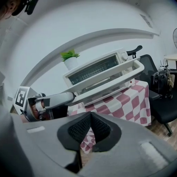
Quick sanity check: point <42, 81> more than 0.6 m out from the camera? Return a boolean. true
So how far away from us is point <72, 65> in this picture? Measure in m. 0.355 m
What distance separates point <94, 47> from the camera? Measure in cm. 70.8 cm
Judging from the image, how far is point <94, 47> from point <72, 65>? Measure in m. 0.640 m
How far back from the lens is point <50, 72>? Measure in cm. 79.3 cm
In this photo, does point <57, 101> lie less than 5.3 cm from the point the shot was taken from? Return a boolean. false
